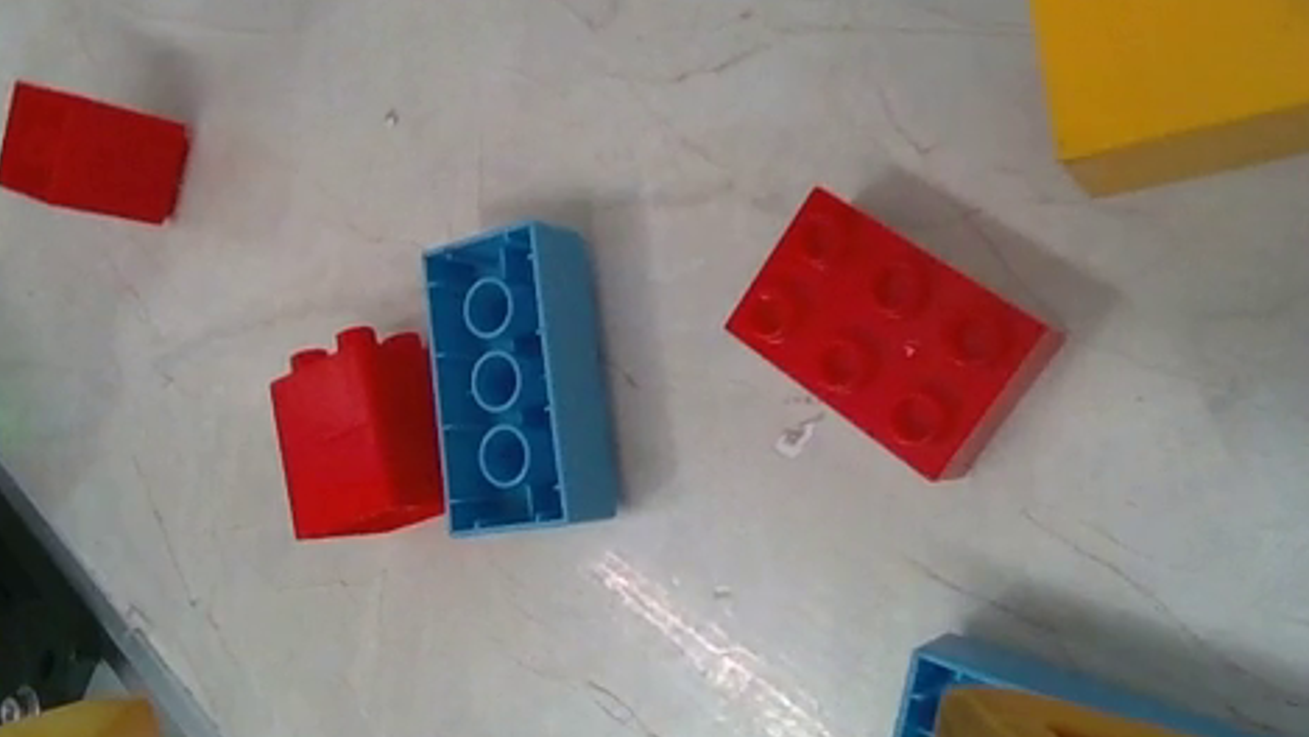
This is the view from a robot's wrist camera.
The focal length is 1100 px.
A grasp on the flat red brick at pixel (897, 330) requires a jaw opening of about three centimetres.
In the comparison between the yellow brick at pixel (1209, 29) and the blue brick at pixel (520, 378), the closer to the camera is the yellow brick.
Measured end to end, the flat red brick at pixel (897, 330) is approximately five centimetres.
